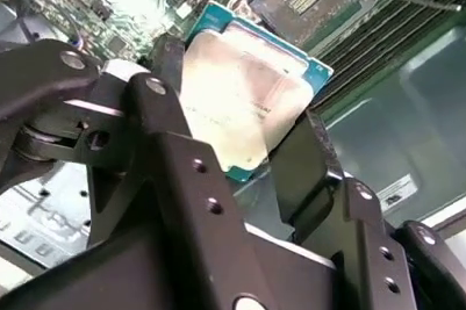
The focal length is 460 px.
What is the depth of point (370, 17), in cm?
33.0
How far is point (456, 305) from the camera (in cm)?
9.9
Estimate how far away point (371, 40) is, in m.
0.337
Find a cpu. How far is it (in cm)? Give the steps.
Location: (243, 106)
Edge pixels: (183, 61), (290, 128)
Apparent size = sqrt((290 - 183)^2 + (128 - 61)^2) = 126 px
Real size ≈ 4.3 cm
Depth = focal length * real size / apparent size = 460 * 4.3 / 126 = 15.7 cm
